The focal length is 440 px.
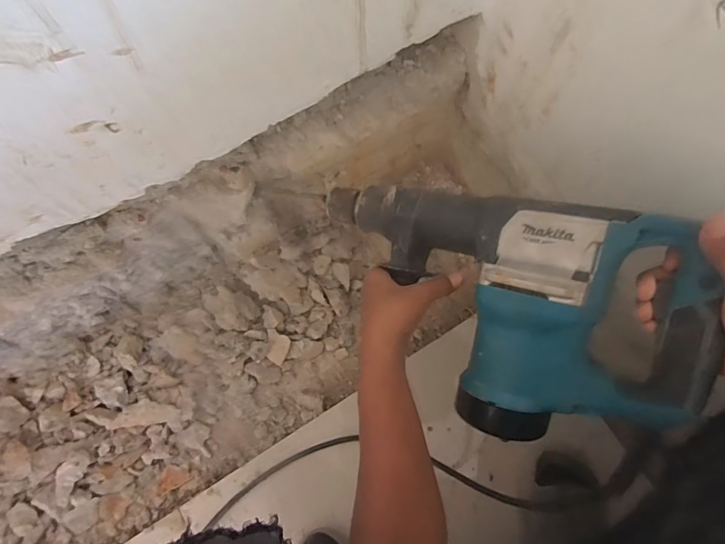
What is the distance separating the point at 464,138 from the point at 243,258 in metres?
0.408

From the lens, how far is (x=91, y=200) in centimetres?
44.5

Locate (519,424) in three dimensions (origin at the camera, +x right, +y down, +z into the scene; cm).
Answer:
(15.3, 15.0, 42.2)

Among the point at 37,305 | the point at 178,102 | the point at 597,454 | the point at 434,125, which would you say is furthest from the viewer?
the point at 434,125

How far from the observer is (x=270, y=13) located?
1.269 ft

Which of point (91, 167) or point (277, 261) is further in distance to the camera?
point (277, 261)

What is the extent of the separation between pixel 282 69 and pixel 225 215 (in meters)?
0.235

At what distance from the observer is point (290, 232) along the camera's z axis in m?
0.744

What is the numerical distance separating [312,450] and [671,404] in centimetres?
46.4

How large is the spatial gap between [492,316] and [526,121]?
286 millimetres

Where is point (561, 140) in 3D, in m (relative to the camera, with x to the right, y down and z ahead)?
(0.231, -0.151, 0.525)

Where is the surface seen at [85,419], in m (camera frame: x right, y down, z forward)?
(-0.419, 0.224, 0.641)

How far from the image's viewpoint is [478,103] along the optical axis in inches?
24.57

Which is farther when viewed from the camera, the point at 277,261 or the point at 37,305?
the point at 277,261

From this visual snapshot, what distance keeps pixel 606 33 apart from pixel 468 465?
1.825ft

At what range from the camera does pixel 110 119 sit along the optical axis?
1.245 feet

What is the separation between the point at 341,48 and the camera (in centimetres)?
46.5

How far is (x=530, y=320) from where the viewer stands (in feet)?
1.275

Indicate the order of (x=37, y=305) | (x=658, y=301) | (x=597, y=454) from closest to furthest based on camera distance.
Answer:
(x=658, y=301), (x=37, y=305), (x=597, y=454)

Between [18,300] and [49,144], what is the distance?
26.6 centimetres

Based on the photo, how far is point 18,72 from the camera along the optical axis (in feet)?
1.012

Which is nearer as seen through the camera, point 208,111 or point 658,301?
point 658,301

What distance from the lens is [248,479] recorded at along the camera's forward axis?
62.8cm
